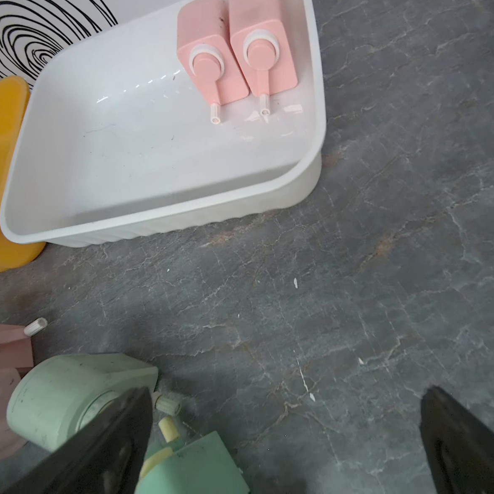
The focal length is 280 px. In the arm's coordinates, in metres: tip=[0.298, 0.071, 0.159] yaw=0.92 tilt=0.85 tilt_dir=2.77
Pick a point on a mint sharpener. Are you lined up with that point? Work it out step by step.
Mint sharpener: pixel (65, 400)
Going straight down, the gripper lands at: (339, 372)
Gap right in the image ≈ -0.179 m
Gap up in the image ≈ -0.017 m
Image right, in the arm's axes = (cos(yaw), sin(yaw)) = (cos(0.92), sin(0.92)) = (0.606, 0.796)
Image up, in the arm's axes = (-sin(yaw), cos(yaw)) = (-0.796, 0.606)
Move = gap right × image right + gap up × image up = -0.179 × (0.606, 0.796) + (-0.017) × (-0.796, 0.606) = (-0.095, -0.153) m
Goal = tip + move = (0.298, 0.071) + (-0.095, -0.153) = (0.203, -0.082) m
Length of the move = √((-0.095)² + (-0.153)²) = 0.180 m
Lined up (within 0.02 m)? 0.180 ≥ 0.02, so no
